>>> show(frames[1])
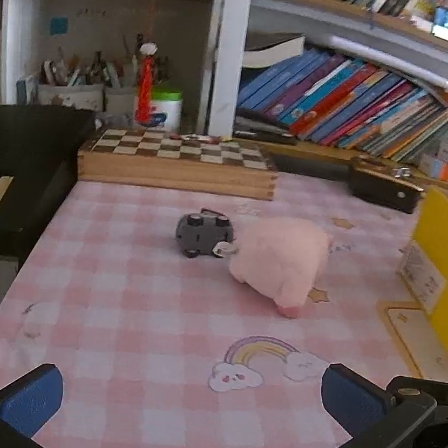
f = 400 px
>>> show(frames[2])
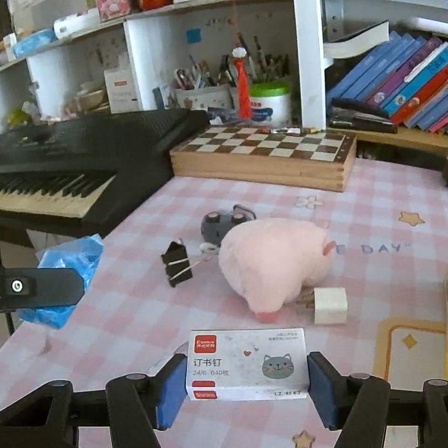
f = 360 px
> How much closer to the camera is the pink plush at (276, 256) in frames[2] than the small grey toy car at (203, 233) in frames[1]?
119 millimeters
